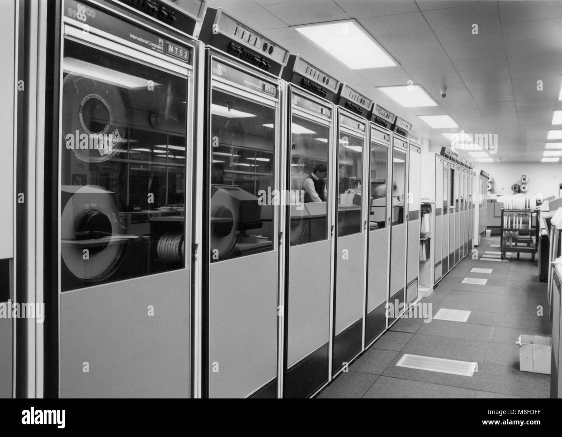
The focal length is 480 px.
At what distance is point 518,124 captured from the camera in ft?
35.0

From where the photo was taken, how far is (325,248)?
3.42 metres

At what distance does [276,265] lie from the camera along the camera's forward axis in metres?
2.78

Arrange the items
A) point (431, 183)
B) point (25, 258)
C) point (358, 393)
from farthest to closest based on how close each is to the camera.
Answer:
1. point (431, 183)
2. point (358, 393)
3. point (25, 258)

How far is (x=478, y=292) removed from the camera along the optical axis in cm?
694

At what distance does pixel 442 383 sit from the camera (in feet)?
11.7

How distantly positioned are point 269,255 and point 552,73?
5.60m

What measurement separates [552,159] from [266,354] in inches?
799

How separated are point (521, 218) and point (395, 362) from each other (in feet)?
23.7

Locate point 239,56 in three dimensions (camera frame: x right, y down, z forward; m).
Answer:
(-0.21, -0.80, 2.37)

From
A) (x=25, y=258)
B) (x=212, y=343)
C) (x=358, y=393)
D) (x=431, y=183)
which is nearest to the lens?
(x=25, y=258)

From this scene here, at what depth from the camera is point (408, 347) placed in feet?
14.8

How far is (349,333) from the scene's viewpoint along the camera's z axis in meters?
3.93

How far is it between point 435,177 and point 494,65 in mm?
1807

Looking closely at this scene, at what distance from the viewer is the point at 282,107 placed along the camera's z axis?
2.83m

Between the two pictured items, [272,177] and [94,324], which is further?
[272,177]

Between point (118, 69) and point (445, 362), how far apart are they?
3.53 m

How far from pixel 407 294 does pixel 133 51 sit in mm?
4745

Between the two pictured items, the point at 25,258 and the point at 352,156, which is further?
the point at 352,156

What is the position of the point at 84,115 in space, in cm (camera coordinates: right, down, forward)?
(-66, -34, 161)

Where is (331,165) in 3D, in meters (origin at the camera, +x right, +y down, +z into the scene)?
(0.37, -0.39, 3.50)

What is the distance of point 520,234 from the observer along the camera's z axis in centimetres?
1081

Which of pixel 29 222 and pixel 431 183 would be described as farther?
pixel 431 183
